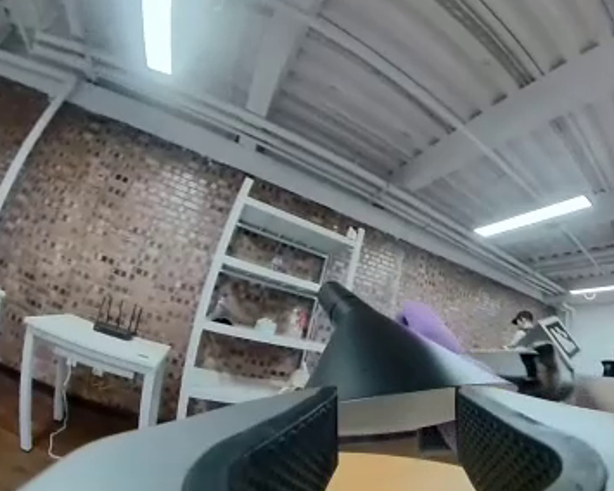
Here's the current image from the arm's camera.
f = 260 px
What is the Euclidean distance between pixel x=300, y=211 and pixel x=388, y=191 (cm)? 89.7 cm
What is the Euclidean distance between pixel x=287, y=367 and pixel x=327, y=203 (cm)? 165.5 cm
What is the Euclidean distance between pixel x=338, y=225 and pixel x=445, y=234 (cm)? 134.4 cm
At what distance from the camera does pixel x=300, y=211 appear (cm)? 265.9 cm
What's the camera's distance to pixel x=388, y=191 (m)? 2.458 m
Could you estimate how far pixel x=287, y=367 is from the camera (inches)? 91.5 in
